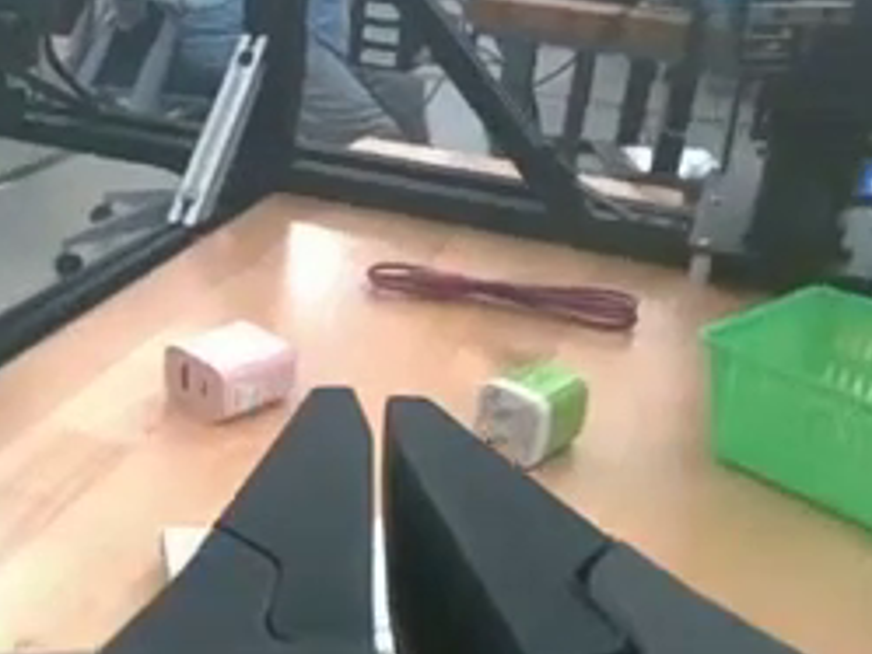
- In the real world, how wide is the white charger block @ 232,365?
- 1.6 in
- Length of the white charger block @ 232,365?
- 2.3 in
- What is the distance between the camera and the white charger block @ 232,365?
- 19.3 in
